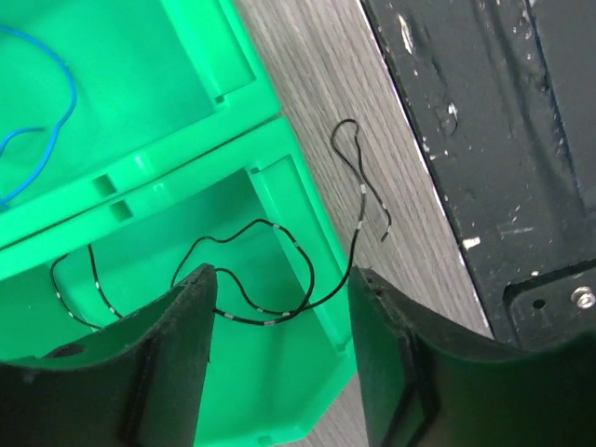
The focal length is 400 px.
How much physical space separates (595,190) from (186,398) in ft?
0.676

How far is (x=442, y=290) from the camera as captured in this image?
22.5cm

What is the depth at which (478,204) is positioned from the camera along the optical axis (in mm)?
204

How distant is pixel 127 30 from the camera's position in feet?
0.608

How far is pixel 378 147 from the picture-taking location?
19.9 cm

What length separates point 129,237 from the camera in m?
0.225

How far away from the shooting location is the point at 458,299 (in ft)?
0.741

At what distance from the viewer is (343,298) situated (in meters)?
0.189

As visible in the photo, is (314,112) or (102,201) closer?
(102,201)

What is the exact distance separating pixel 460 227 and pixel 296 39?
0.124 meters

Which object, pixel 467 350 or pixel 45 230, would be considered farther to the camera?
pixel 45 230

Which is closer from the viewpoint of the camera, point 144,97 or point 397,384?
point 397,384

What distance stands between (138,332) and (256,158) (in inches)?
3.53

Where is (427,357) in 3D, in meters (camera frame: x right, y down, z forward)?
(0.023, 0.023, 0.070)

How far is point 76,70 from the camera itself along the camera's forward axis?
0.193m

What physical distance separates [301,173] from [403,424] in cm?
11.1

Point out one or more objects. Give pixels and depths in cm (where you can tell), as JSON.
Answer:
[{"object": "black cable", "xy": [363, 191]}, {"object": "counter", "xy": [320, 84], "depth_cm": 19.0}]

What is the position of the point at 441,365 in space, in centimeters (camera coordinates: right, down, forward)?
(2.3, 2.3, 6.4)
